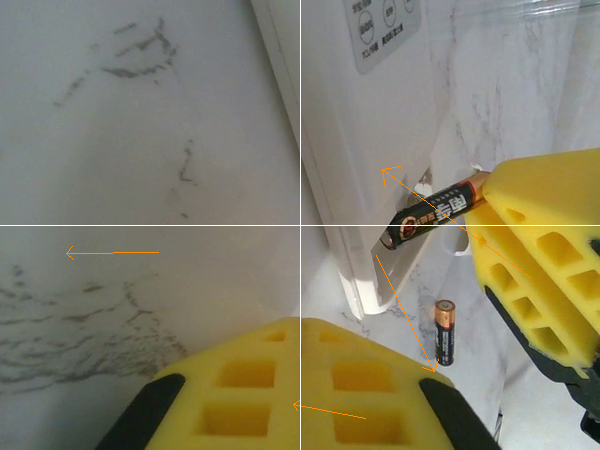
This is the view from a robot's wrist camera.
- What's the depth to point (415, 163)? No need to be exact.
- 109 mm
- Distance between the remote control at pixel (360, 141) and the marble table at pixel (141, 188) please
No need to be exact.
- 46 mm
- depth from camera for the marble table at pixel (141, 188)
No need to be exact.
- 61 mm
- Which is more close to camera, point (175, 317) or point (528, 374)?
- point (175, 317)
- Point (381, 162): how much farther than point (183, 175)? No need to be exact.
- 23 mm
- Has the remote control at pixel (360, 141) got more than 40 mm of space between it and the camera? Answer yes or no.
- yes
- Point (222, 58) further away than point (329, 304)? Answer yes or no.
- no
